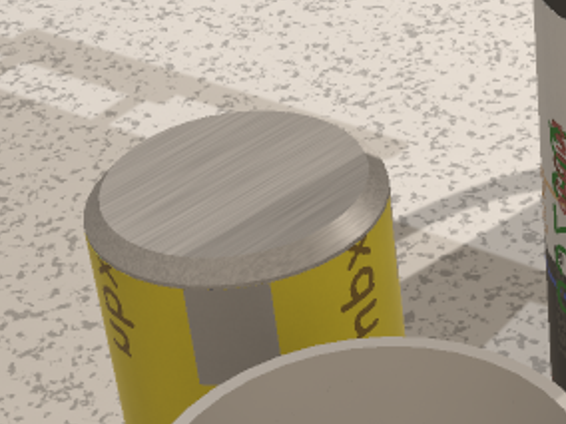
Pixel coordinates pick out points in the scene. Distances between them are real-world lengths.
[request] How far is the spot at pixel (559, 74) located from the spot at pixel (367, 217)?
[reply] Close to 5.2 cm.
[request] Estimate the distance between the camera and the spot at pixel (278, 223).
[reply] Around 36.4 cm.
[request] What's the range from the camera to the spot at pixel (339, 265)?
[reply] Around 36.2 cm.
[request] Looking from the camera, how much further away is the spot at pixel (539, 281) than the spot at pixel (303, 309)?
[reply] Depth difference is 18.0 cm.
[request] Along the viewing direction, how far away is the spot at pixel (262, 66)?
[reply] Around 67.8 cm.
